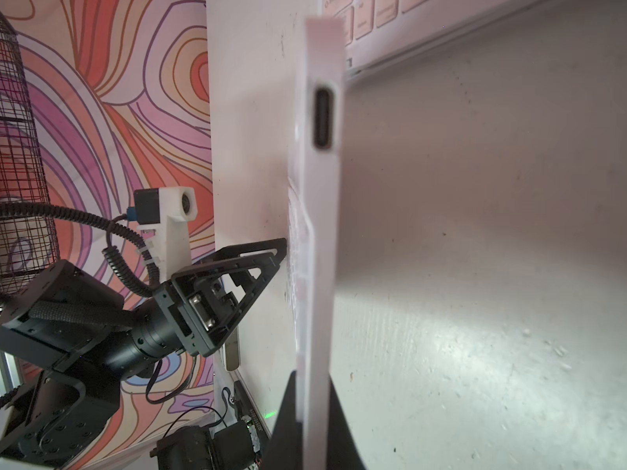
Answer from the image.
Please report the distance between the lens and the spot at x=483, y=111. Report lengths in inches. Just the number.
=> 5
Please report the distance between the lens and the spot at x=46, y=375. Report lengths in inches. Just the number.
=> 9
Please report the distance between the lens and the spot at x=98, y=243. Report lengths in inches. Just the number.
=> 20
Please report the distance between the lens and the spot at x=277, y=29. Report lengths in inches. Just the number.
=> 12
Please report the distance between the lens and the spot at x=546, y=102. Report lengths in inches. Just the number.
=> 5
